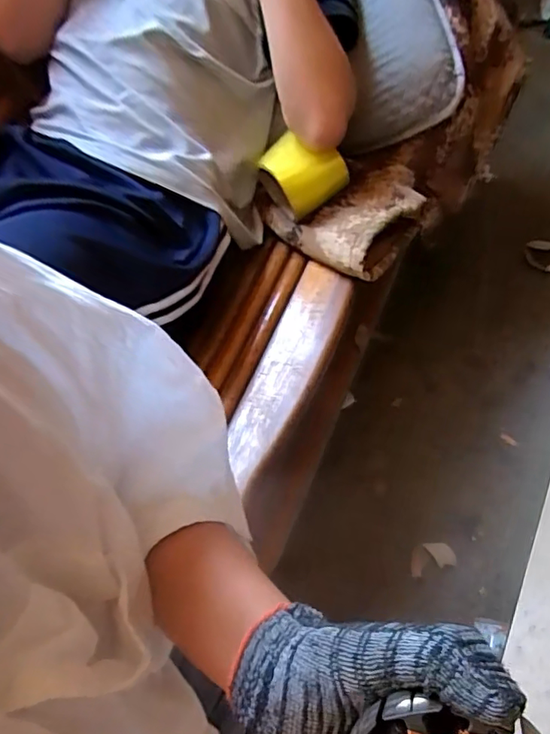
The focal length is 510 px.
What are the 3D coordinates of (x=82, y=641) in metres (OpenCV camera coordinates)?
(-0.085, 0.124, 0.220)

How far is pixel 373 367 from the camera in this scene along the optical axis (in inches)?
42.60

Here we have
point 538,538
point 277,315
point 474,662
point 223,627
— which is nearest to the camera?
point 474,662

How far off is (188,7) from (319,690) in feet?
2.964

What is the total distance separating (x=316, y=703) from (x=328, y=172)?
2.671 feet

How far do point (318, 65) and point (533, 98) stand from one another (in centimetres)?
87.0

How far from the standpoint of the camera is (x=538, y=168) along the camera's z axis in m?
1.316

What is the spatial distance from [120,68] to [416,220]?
0.420 meters

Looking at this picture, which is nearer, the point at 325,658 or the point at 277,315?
the point at 325,658

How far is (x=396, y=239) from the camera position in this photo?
831mm

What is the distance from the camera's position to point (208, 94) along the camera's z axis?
879 millimetres

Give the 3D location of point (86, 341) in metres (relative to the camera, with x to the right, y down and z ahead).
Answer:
(-0.084, -0.003, 0.271)

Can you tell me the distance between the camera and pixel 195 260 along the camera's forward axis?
74.0 cm

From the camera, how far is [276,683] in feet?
0.613

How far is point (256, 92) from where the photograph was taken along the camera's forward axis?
90.7 cm

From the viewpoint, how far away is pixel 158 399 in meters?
0.324

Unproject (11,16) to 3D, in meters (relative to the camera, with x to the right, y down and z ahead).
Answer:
(-0.332, -0.426, 0.943)

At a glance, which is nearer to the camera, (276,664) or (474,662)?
(474,662)

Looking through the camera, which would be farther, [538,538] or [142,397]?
[538,538]

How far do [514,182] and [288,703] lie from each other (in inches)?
53.05

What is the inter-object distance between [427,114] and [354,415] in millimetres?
494

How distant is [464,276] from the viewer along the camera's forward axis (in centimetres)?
114.6

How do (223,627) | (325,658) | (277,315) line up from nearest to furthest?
(325,658), (223,627), (277,315)
